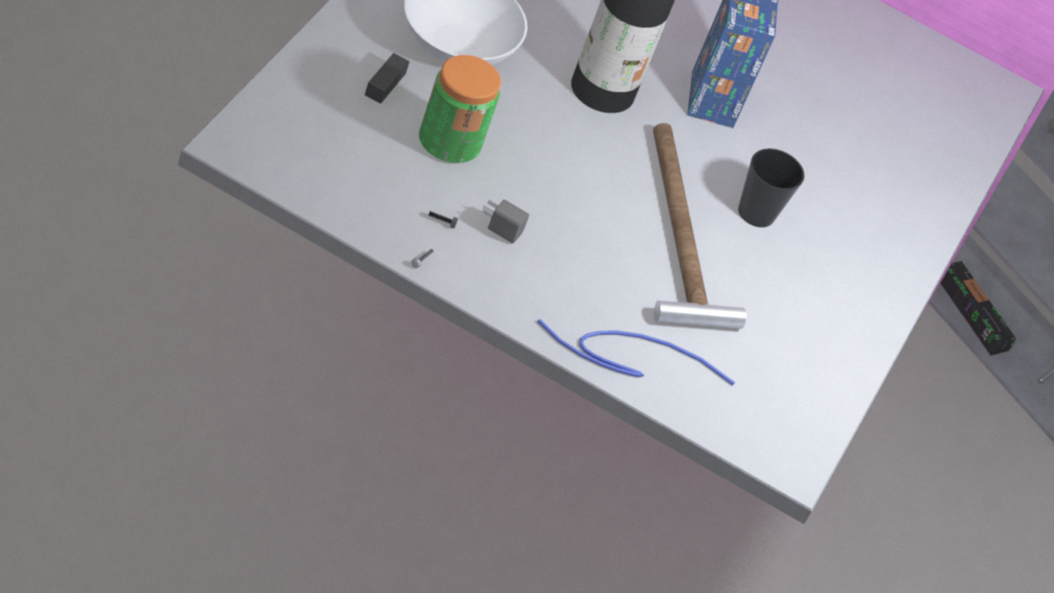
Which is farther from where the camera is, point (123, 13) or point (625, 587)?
point (123, 13)

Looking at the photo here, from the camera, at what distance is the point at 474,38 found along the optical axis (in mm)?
3130

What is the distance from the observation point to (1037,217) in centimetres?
422.3

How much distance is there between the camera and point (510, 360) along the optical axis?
3978mm

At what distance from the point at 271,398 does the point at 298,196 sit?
0.978m

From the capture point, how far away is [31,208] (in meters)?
3.927

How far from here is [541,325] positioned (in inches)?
111.50

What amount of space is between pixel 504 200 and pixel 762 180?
333 millimetres

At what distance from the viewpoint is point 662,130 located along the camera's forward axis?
10.095ft

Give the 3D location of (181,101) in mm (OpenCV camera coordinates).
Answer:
(-608, -342, 4173)

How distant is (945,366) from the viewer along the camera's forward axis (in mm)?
4231

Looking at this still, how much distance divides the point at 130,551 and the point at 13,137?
854 mm

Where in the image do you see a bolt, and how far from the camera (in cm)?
[444, 219], 289.8 cm

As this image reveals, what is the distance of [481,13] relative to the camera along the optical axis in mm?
3146

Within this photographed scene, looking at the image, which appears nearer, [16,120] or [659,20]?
[659,20]

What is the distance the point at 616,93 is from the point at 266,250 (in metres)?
1.088

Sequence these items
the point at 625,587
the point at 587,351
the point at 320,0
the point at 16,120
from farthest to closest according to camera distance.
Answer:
the point at 320,0, the point at 16,120, the point at 625,587, the point at 587,351

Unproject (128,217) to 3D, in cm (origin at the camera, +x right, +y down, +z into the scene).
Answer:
(-66.7, -13.3, 396.9)
